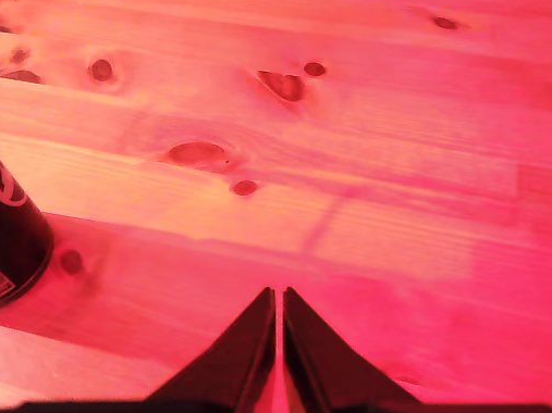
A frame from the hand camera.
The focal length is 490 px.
the table @ (372,153) distance to camera: 0.30 m
pixel (326,2) → the table @ (372,153) length: 0.16 m
camera-to-pixel (326,2) distance: 0.39 m
closer to viewer pixel (236,119) vs pixel (426,287): pixel (426,287)
measured depth of pixel (109,338): 0.24 m
pixel (20,350) range from camera: 0.24 m
